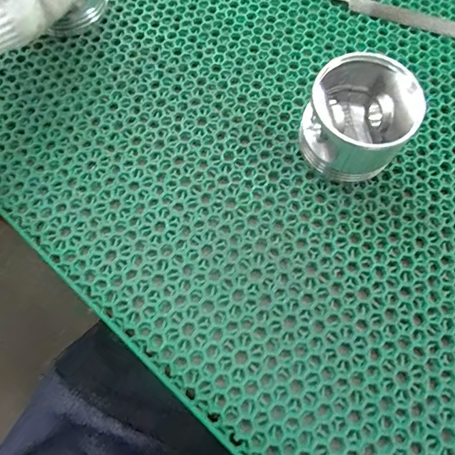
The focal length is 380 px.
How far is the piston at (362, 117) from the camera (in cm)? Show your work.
Edge pixels: (362, 52), (362, 181)
Real span ≈ 10.2 cm
Span in pixels = 181 − 52 = 129 px
Depth = focal length × real span / span in pixels = 380 × 10.2 / 129 = 30.0 cm
